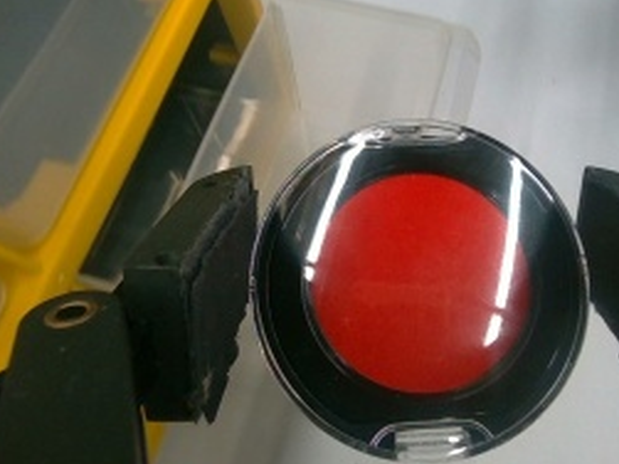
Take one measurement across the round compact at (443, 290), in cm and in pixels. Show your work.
True size: about 5.0 cm
Opposite edges: (255, 290), (585, 290)
Apparent size = 585 - 255 = 330 px
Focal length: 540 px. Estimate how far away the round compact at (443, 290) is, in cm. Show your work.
Distance from the camera = focal length * true size / apparent size = 540 * 5.0 / 330 = 8.2 cm
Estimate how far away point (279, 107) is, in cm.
23.8
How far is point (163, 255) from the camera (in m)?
0.068
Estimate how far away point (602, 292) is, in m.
0.089
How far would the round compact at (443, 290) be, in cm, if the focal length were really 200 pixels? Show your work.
Distance from the camera = focal length * true size / apparent size = 200 * 5.0 / 330 = 3.0 cm
